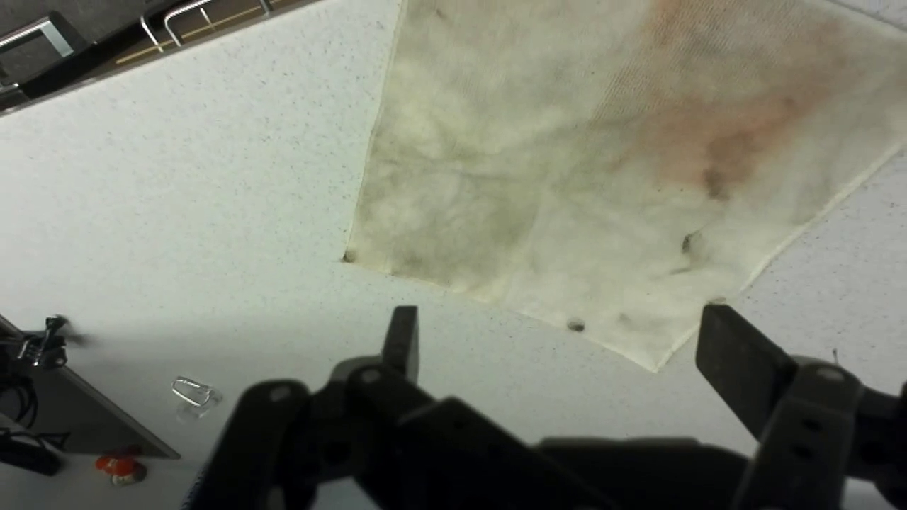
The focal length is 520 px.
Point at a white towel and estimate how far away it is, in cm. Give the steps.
Pixel: (618, 139)
Opposite edges: (363, 185), (857, 185)
Apparent size = 857 - 363 = 494 px
Real size: about 32.0 cm
Depth = focal length * real size / apparent size = 520 * 32.0 / 494 = 33.7 cm
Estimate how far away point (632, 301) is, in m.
0.415
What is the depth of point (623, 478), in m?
0.088
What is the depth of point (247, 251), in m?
0.474
